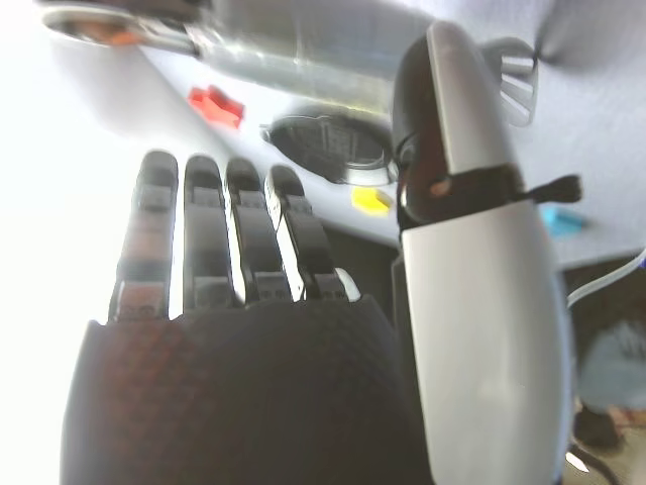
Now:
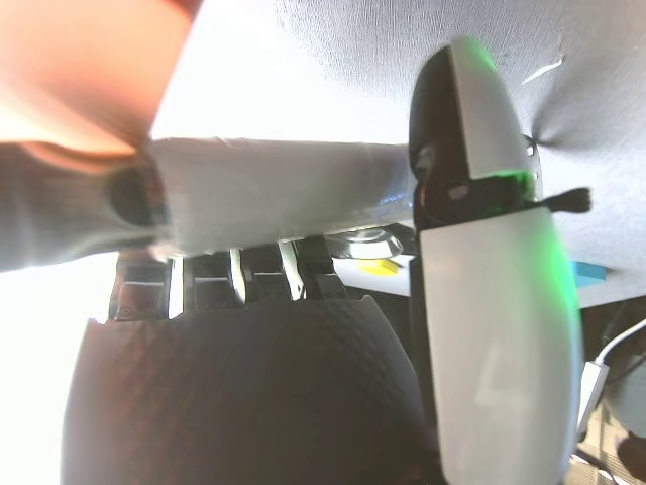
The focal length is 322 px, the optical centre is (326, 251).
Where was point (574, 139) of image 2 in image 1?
[572, 58]
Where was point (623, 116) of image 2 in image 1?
[617, 37]
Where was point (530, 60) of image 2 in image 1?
out of view
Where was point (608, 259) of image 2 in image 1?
[587, 208]
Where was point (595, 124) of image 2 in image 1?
[591, 43]
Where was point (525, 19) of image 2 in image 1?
out of view
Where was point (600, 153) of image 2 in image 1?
[592, 78]
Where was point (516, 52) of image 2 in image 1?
out of view
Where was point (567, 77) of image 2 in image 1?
out of view
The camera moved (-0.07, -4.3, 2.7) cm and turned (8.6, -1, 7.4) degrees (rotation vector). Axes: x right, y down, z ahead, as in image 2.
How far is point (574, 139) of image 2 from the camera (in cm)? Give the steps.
Same point in image 1: (572, 58)
Lens distortion: too large to triangulate
Depth ≈ 16.8 cm
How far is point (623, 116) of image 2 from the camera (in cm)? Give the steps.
Same point in image 1: (617, 37)
Lens distortion: too large to triangulate
Depth ≈ 14.7 cm
